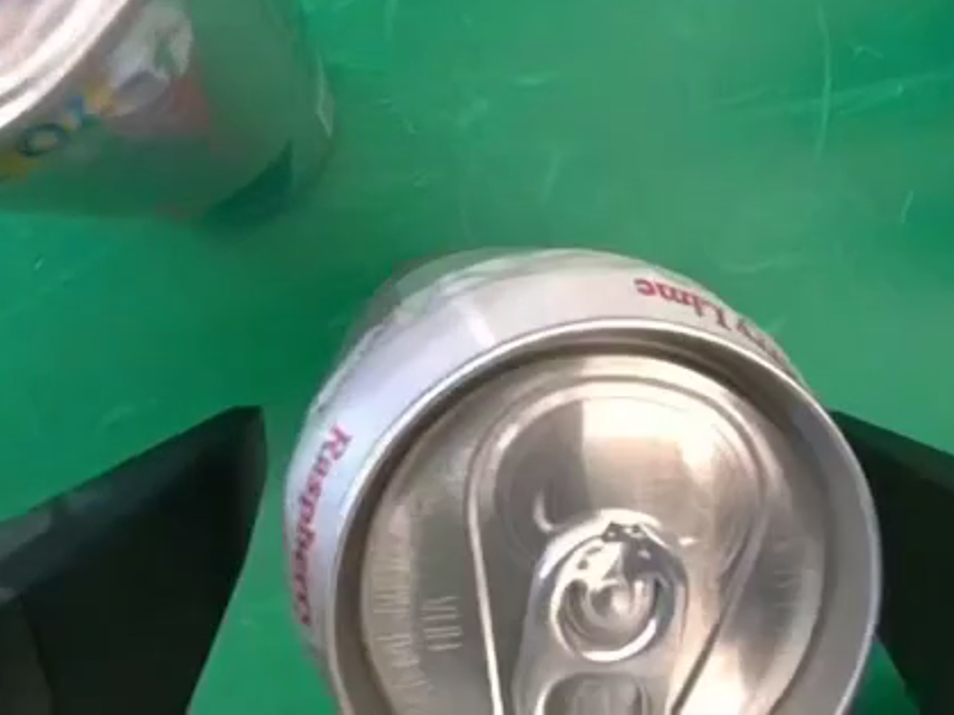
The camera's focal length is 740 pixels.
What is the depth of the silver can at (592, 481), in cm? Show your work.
True span ~ 6.6 cm
Endpoints: (288, 481), (866, 481)
Apparent span = 866 - 288 = 578 px
Depth = focal length * true span / apparent span = 740 * 6.6 / 578 = 8.4 cm
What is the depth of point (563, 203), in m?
0.182
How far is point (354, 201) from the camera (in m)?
0.177
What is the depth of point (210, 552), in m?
0.087
